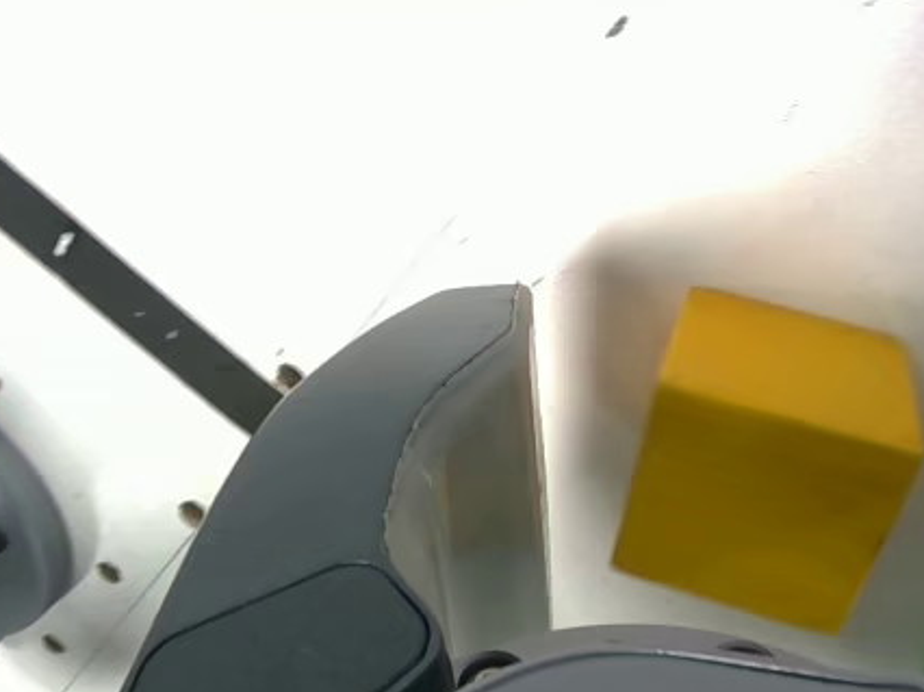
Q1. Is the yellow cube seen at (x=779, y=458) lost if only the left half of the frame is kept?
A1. yes

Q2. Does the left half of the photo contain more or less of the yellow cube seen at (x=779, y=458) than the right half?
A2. less

